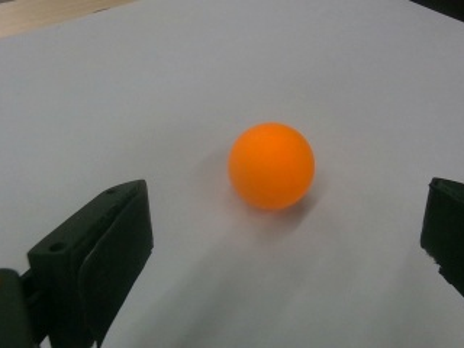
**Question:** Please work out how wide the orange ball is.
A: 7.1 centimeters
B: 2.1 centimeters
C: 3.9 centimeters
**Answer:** C

